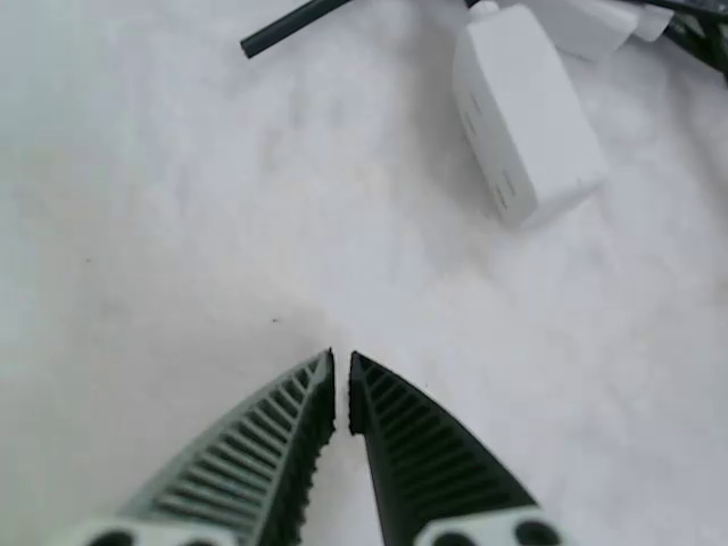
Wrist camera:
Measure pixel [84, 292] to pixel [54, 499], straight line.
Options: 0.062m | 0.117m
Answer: 0.062m
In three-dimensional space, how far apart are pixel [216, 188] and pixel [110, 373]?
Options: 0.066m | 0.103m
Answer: 0.066m
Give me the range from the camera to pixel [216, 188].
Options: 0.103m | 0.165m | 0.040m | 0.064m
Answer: 0.165m
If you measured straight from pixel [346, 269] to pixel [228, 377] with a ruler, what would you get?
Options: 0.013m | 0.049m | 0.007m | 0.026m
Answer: 0.049m
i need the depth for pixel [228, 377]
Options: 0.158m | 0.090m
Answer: 0.158m
